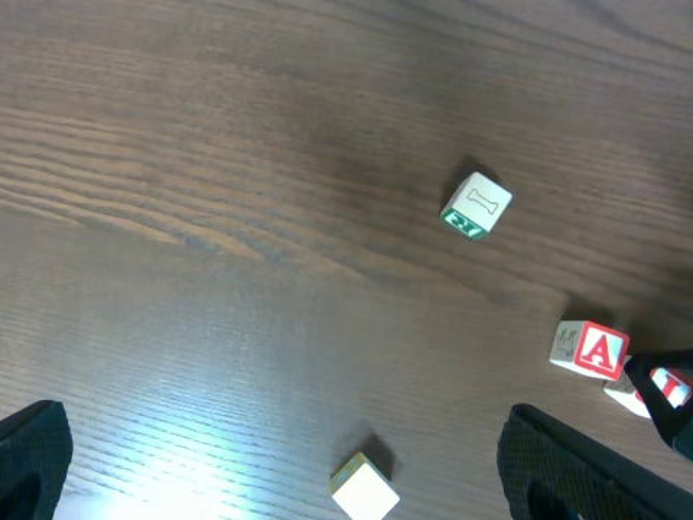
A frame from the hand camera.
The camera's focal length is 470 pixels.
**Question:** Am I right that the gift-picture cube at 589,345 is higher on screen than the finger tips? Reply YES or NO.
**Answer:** YES

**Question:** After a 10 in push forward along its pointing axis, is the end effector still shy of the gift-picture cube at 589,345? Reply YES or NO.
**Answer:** NO

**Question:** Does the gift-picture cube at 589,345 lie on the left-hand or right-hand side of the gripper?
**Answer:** right

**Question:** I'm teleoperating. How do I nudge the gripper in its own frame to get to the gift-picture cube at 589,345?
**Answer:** right: 7.7 in; down: 4.1 in; forward: 6.7 in

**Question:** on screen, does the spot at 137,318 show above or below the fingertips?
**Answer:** above

